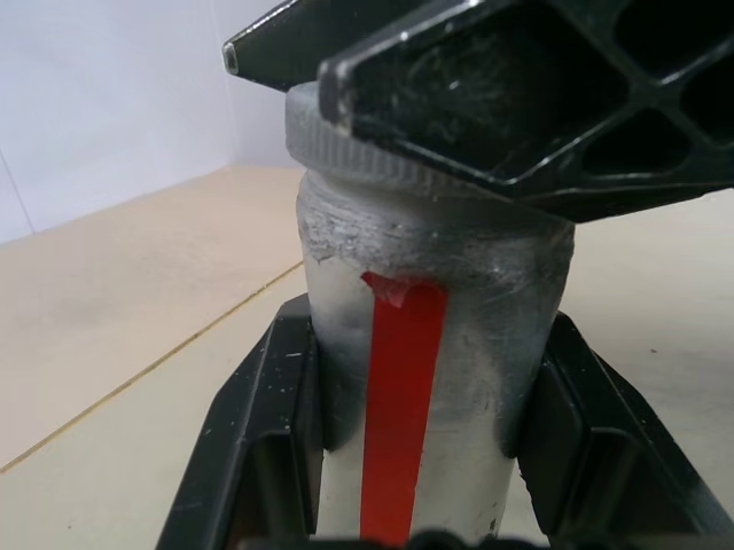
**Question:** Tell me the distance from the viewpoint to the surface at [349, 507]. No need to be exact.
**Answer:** 84 mm.

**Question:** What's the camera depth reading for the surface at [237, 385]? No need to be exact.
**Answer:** 65 mm.

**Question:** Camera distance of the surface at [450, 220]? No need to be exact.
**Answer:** 55 mm.

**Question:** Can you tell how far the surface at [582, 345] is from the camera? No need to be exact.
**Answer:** 72 mm.

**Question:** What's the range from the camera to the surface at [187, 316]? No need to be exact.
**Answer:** 344 mm.

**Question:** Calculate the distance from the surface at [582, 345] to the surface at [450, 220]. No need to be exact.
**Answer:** 35 mm.

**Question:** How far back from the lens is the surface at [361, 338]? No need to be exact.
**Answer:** 65 mm.

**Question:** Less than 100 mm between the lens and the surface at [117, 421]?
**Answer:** No.

